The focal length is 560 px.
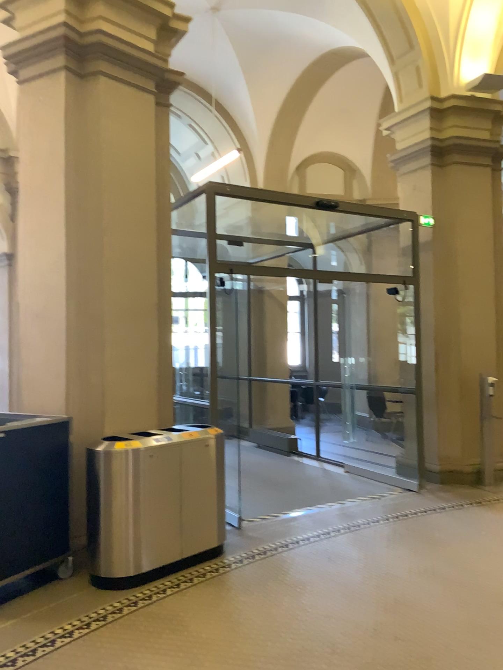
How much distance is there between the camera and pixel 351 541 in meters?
4.73

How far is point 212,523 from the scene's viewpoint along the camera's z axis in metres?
4.56

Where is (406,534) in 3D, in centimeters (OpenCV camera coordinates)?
(138, 183, 494)

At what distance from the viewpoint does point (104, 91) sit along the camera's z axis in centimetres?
473

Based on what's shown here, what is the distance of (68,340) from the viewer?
4453mm

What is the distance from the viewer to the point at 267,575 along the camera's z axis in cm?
404

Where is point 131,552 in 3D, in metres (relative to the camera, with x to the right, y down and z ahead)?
(-0.85, 1.59, 3.96)

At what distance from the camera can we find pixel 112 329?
15.2 ft

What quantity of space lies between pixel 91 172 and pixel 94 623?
10.8 ft

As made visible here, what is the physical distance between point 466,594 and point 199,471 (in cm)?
207

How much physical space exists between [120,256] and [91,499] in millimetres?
1994

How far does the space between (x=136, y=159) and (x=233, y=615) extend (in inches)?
143

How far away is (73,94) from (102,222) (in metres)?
1.09

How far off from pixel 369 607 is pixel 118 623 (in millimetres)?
1565

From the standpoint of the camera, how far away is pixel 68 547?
423cm

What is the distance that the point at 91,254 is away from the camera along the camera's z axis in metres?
4.50

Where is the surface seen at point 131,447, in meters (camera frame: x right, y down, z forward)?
(-0.85, 0.86, 3.99)

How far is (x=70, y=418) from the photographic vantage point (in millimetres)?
4402
